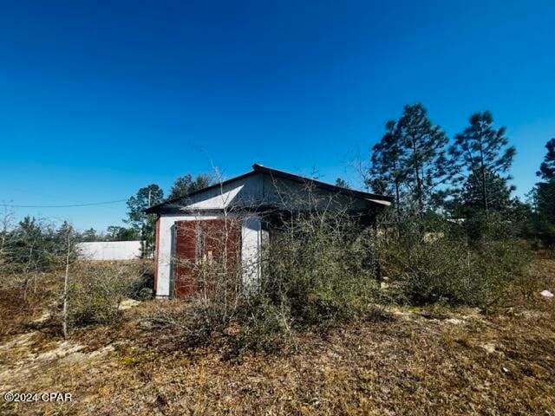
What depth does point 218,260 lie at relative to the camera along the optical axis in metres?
4.78

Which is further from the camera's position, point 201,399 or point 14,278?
point 14,278

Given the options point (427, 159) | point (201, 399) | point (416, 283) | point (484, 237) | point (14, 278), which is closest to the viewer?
point (201, 399)

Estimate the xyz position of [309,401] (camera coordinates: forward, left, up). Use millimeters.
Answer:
(2818, -351, -2150)

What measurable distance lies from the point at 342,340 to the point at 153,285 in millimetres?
7007

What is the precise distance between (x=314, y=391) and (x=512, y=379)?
99.6 inches

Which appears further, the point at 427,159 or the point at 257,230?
the point at 427,159

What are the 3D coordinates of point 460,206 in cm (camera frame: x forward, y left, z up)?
(1866, -1347, 10)

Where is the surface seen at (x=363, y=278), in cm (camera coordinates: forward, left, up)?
(508, -173, -141)

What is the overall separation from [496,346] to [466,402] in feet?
6.71

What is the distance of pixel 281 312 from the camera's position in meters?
4.17

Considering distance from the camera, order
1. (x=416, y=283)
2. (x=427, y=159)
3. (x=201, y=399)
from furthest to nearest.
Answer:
1. (x=427, y=159)
2. (x=416, y=283)
3. (x=201, y=399)

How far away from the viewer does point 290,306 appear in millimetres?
4766

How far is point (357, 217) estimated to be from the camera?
7293 mm

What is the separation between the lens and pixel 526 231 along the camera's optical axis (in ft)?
53.8

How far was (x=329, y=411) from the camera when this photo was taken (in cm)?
266

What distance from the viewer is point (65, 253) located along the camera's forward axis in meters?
5.18

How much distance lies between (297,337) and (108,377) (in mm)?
2760

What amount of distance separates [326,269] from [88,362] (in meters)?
4.18

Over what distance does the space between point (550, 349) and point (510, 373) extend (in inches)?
55.4

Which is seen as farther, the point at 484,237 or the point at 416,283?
the point at 484,237

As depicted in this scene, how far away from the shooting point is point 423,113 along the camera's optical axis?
19.5 meters
